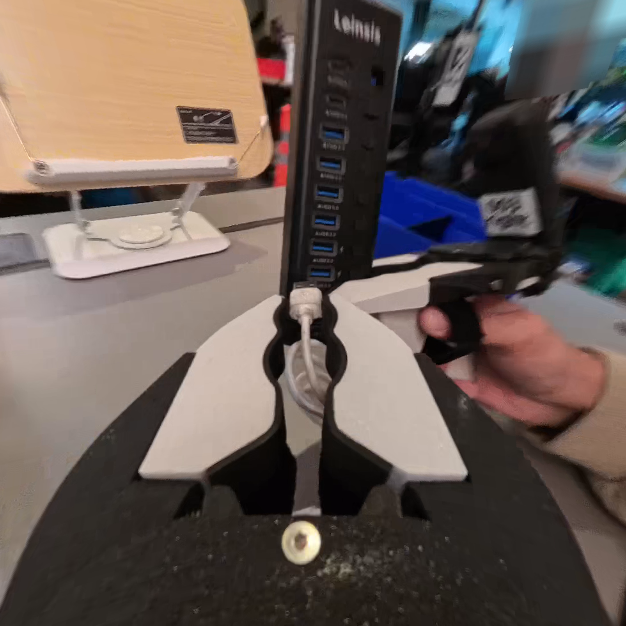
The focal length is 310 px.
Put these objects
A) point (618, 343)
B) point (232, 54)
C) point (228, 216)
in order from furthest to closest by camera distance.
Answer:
point (228, 216) > point (618, 343) > point (232, 54)

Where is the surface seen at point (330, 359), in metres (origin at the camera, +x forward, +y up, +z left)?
(0.104, -0.016, -0.006)

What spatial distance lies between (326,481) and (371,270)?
154 mm

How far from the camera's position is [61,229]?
18.14 inches

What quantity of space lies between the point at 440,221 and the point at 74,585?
0.551 meters

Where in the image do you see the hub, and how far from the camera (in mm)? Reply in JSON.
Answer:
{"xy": [341, 140], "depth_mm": 157}

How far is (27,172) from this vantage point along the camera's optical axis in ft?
0.926

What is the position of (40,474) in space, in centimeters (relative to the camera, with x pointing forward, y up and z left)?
(20.4, -10.9, 18.4)

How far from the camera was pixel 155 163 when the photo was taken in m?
0.338

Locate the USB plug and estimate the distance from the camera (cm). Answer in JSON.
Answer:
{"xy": [305, 300], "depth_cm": 13.9}

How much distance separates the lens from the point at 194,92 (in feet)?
1.248

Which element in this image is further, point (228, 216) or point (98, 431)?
point (228, 216)

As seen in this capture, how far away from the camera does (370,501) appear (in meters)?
0.057

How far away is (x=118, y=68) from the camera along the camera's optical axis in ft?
1.094

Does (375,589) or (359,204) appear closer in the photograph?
(375,589)

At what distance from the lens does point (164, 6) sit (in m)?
0.355

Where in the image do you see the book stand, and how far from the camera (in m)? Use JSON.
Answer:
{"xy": [101, 112], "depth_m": 0.327}

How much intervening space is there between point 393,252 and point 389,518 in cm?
36.9

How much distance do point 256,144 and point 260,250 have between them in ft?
0.483

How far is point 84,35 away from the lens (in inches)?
12.38
